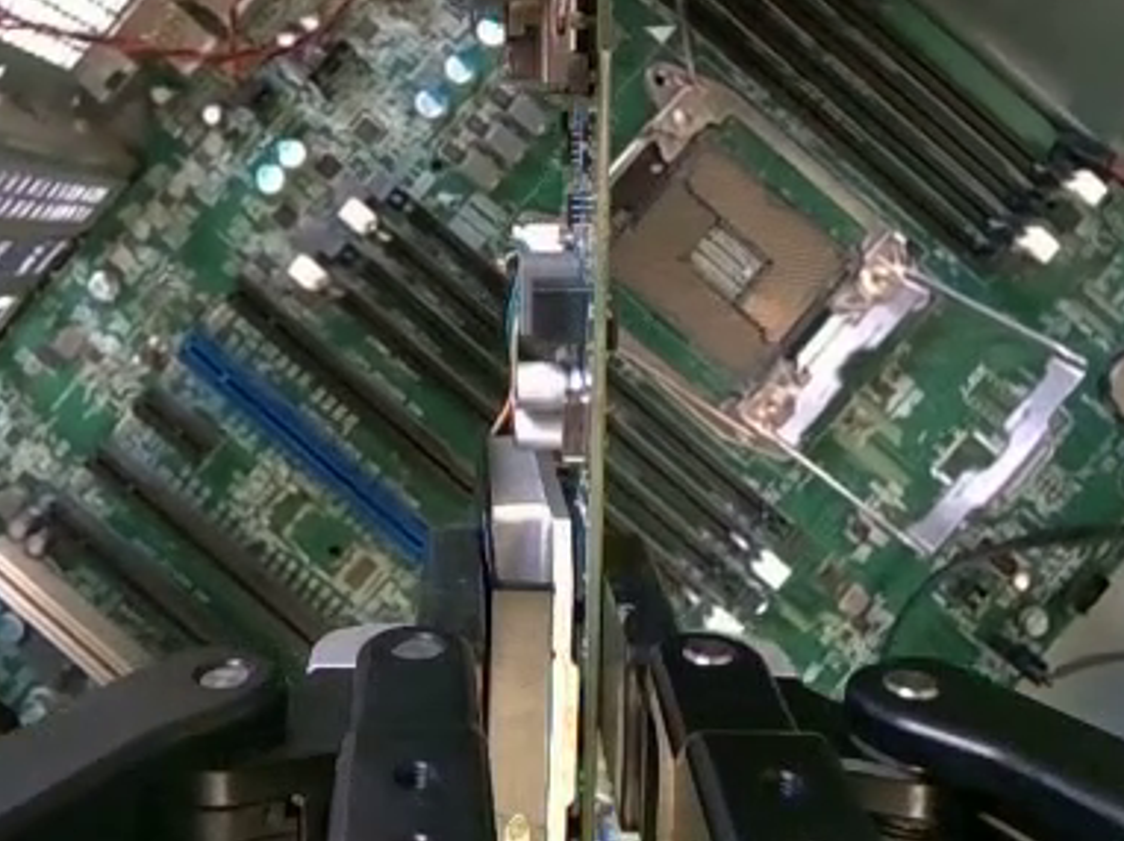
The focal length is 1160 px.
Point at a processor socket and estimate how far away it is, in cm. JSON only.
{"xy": [716, 254], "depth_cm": 32.6}
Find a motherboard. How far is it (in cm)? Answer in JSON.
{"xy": [910, 342], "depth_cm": 32.6}
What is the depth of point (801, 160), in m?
0.327
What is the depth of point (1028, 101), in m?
0.324
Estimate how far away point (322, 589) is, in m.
0.329
